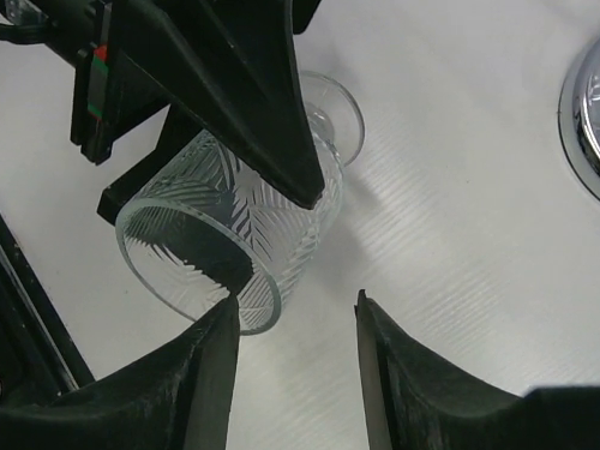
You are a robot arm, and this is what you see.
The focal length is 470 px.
range to the surface at (x=453, y=285): 29.8 centimetres
depth of the surface at (x=231, y=257): 18.7 centimetres
shallower of the surface at (x=514, y=372) and the surface at (x=190, y=361): the surface at (x=190, y=361)
